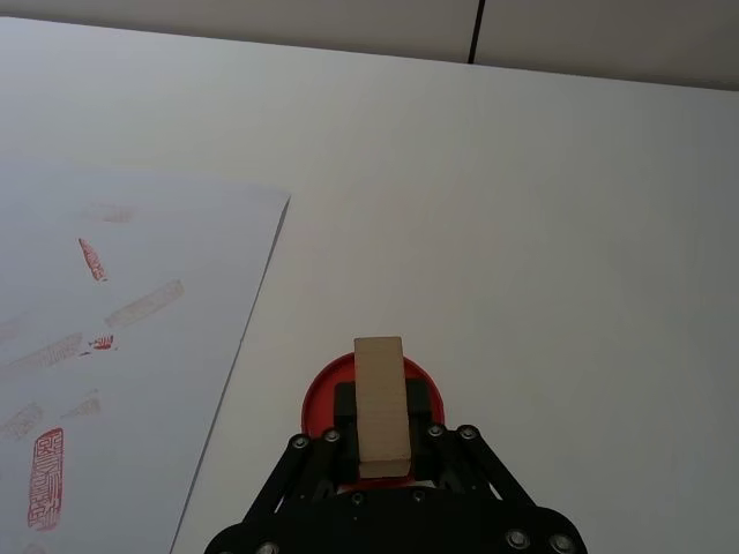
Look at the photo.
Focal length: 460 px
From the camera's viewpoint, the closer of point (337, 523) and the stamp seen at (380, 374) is point (337, 523).
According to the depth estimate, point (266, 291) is 25.0 cm from the camera.
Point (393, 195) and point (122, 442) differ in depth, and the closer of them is point (122, 442).
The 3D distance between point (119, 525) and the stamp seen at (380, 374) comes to 13.3 cm.
